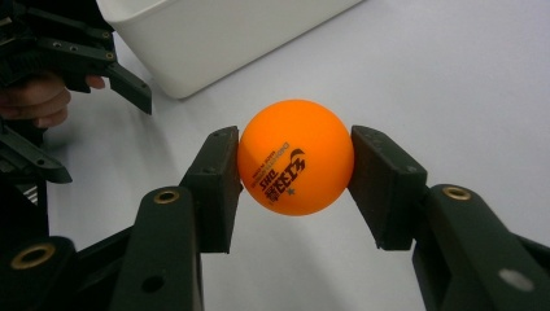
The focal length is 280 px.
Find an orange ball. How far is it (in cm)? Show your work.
Pixel: (295, 153)
Edges: (295, 100), (295, 214)
Span in the image = 214 - 100 = 114 px
Real span ≈ 3.9 cm
Distance = focal length · real span / span in the image = 280 · 3.9 / 114 = 9.6 cm
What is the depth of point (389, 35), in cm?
28.2
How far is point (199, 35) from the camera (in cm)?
24.6
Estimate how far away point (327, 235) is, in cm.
18.5
